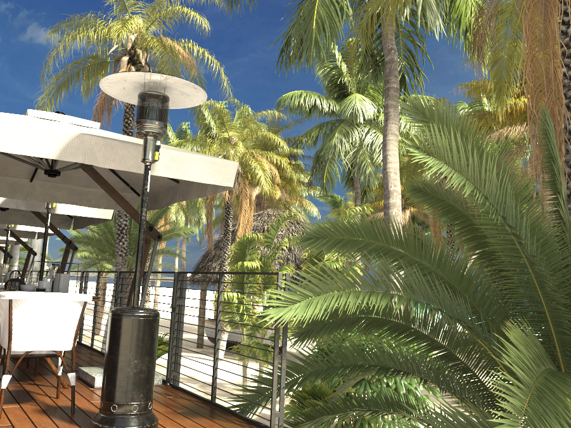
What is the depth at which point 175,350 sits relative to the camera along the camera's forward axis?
5.06 m

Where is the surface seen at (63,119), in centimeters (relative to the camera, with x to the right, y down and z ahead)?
(-186, -79, 466)

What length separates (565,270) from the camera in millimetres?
4402

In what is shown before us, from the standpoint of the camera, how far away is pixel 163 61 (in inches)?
660

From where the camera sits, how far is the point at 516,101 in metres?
15.6

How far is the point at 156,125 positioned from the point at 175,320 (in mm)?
2084

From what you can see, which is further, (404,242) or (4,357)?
(404,242)

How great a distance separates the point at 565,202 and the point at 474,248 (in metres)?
0.87

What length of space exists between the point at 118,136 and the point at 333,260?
7018mm

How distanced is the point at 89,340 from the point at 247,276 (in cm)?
1501

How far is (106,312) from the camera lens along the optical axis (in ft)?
160

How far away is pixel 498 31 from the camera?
9.42 metres

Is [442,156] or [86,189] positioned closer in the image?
[442,156]

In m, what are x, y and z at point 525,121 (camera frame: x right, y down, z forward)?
(7.30, -2.82, 17.17)

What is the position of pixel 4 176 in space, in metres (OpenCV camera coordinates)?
(-2.89, -0.38, 5.71)

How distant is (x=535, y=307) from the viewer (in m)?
4.41

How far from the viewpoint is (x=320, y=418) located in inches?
181

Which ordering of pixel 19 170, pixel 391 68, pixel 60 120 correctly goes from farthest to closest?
pixel 391 68
pixel 19 170
pixel 60 120

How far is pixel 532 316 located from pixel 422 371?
958 mm

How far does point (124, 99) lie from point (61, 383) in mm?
2379

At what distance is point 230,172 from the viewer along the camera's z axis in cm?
447

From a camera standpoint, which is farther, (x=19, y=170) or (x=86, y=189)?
(x=86, y=189)

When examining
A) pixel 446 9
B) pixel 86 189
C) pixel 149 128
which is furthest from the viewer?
pixel 446 9
